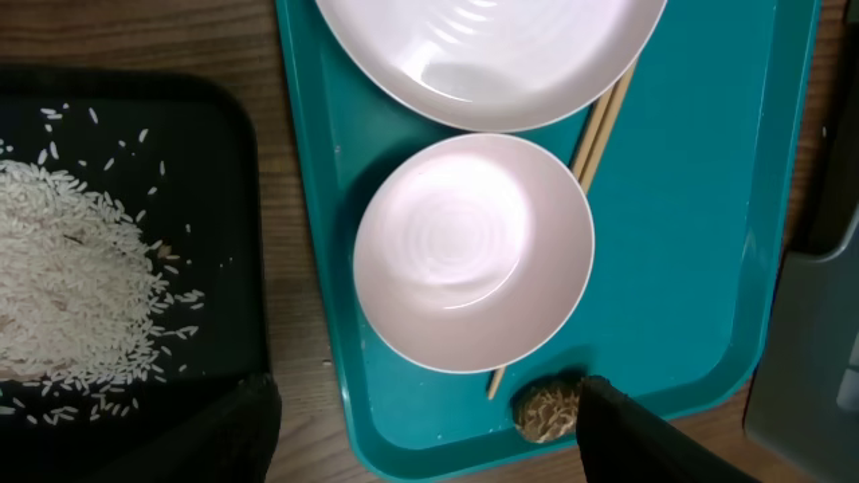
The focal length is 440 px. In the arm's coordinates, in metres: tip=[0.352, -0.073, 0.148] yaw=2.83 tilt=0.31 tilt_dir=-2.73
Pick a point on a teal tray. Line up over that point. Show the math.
Teal tray: at (663, 330)
Spot straight below the gripper: (368, 247)
Error right in the picture ≈ 0.209 m
Error up in the picture ≈ -0.079 m
Picture right, in the arm's axes = (cos(yaw), sin(yaw)) = (cos(2.83), sin(2.83)) = (-0.952, 0.307)
Picture up, in the arm's axes = (-sin(yaw), cos(yaw)) = (-0.307, -0.952)
Move = error right · picture right + error up · picture up = 0.209 · (-0.952, 0.307) + (-0.079) · (-0.307, -0.952) = (-0.175, 0.139) m
New position = tip + move = (0.352, -0.073) + (-0.175, 0.139) = (0.177, 0.066) m
Length of the move = √((-0.175)² + 0.139²) = 0.223 m
Lined up before the move (within 0.02 m)? 0.223 ≥ 0.02, so no
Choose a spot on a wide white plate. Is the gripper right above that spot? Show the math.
Wide white plate: at (497, 65)
Spot straight below the gripper: (368, 247)
Error right in the picture ≈ 0.070 m
Error up in the picture ≈ 0.090 m
Picture right, in the arm's axes = (cos(yaw), sin(yaw)) = (cos(2.83), sin(2.83)) = (-0.952, 0.307)
Picture up, in the arm's axes = (-sin(yaw), cos(yaw)) = (-0.307, -0.952)
Move = error right · picture right + error up · picture up = 0.070 · (-0.952, 0.307) + 0.090 · (-0.307, -0.952) = (-0.094, -0.064) m
New position = tip + move = (0.352, -0.073) + (-0.094, -0.064) = (0.258, -0.137) m
Length of the move = √((-0.094)² + (-0.064)²) = 0.114 m
Lined up (within 0.02 m)? 0.114 ≥ 0.02, so no
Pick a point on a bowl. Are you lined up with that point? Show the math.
Bowl: at (473, 262)
Spot straight below the gripper: (368, 247)
Error right in the picture ≈ 0.060 m
Error up in the picture ≈ -0.016 m
Picture right, in the arm's axes = (cos(yaw), sin(yaw)) = (cos(2.83), sin(2.83)) = (-0.952, 0.307)
Picture up, in the arm's axes = (-sin(yaw), cos(yaw)) = (-0.307, -0.952)
Move = error right · picture right + error up · picture up = 0.060 · (-0.952, 0.307) + (-0.016) · (-0.307, -0.952) = (-0.052, 0.034) m
New position = tip + move = (0.352, -0.073) + (-0.052, 0.034) = (0.300, -0.039) m
Length of the move = √((-0.052)² + 0.034²) = 0.062 m
Lined up (within 0.02 m)? 0.062 ≥ 0.02, so no
